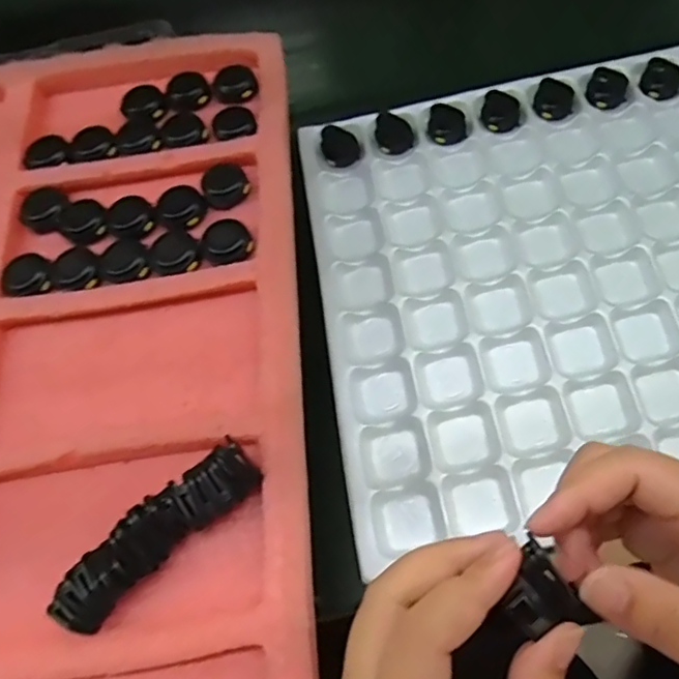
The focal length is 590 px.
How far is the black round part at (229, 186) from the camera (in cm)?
38.2
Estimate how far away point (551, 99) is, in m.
0.46
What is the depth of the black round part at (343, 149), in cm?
47.4
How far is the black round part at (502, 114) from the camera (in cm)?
47.2
